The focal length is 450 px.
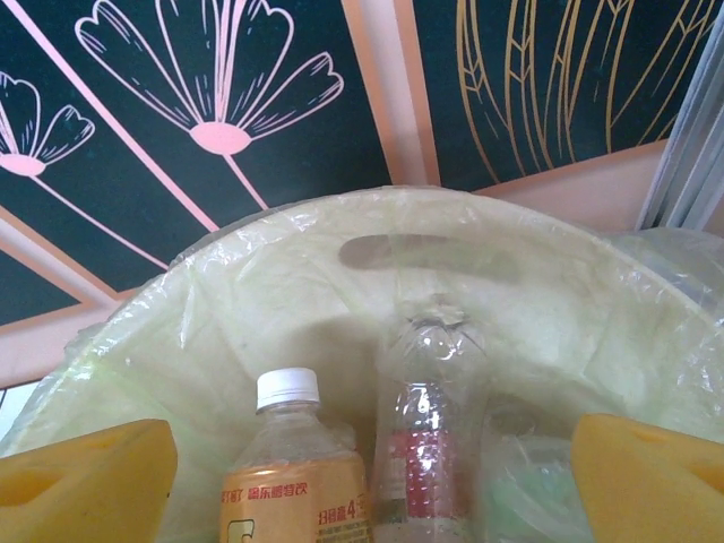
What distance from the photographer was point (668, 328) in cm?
14.6

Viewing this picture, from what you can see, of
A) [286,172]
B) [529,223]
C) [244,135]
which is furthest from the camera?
[286,172]

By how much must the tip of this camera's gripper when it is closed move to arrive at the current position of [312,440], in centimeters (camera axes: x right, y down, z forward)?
(-2.3, 3.7, 10.0)

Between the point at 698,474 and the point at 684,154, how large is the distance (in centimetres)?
42.6

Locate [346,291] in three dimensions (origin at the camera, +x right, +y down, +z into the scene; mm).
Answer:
(-8, 8, 233)

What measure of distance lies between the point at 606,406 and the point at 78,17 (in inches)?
13.77

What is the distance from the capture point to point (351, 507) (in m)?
0.18

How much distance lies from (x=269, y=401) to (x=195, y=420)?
0.127 ft

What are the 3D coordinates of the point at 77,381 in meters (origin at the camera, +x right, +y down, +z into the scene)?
(-0.114, 0.042, 0.177)

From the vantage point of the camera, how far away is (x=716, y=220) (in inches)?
16.14

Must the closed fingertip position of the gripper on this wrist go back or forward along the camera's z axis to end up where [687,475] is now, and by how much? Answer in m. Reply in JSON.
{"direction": "back", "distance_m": 0.029}

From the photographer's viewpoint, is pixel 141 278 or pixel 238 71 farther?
pixel 141 278

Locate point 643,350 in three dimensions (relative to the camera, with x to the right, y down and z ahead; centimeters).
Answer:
(10.3, 2.7, 16.2)

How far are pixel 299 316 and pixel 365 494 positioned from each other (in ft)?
0.30

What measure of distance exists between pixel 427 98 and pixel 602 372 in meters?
0.23

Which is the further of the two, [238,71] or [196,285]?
[238,71]

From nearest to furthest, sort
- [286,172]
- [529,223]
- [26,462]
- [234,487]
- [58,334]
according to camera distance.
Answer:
[26,462]
[529,223]
[234,487]
[286,172]
[58,334]

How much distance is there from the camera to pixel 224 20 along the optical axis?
0.27 m

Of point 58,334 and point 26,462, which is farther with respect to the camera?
point 58,334

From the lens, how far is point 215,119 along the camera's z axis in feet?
1.06

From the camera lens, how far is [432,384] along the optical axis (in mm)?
237

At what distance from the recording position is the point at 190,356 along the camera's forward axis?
210mm

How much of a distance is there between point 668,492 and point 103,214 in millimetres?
423

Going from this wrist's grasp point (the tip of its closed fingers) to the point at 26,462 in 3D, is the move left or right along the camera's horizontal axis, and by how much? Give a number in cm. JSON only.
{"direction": "left", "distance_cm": 5.6}

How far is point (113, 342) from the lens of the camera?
0.19m

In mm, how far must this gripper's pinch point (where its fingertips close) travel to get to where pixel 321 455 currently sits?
103

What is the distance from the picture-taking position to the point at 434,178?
1.318 feet
